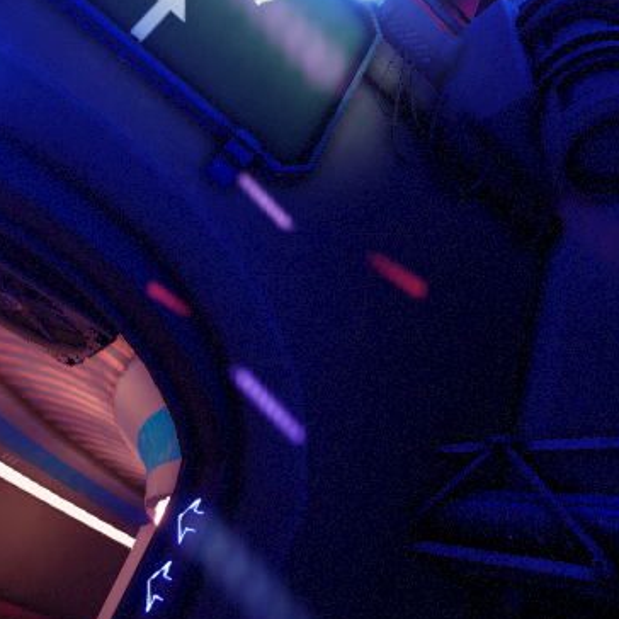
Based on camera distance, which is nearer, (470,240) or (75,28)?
(75,28)

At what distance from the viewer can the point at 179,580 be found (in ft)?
34.2

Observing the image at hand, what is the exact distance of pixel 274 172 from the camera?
994 centimetres

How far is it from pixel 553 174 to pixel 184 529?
37.5ft

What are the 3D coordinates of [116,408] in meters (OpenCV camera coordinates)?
(-7.42, 3.74, 20.36)

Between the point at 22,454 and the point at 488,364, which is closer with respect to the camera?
the point at 488,364

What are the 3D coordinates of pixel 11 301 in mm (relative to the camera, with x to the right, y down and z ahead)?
(-8399, -243, 14622)

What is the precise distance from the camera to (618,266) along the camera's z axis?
14.6m

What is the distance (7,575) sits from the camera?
3625cm

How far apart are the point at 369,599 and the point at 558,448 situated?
4.08m

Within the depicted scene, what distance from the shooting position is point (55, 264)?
12329 mm

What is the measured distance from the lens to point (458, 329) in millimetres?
12756

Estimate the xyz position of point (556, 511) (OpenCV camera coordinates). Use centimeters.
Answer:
(360, 294, 846)

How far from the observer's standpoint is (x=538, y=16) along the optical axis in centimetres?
1511

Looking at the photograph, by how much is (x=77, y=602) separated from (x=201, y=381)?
39.7m

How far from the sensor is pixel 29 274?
12.8m

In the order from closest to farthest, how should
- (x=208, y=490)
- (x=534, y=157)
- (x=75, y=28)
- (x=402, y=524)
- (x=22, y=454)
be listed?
1. (x=75, y=28)
2. (x=402, y=524)
3. (x=208, y=490)
4. (x=534, y=157)
5. (x=22, y=454)

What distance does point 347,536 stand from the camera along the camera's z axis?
971 cm

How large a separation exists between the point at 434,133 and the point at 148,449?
13991mm

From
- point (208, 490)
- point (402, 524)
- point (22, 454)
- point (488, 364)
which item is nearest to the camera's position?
point (402, 524)

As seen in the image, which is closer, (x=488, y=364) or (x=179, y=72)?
(x=179, y=72)

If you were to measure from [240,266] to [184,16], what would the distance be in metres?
4.64

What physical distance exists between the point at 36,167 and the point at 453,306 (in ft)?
31.2
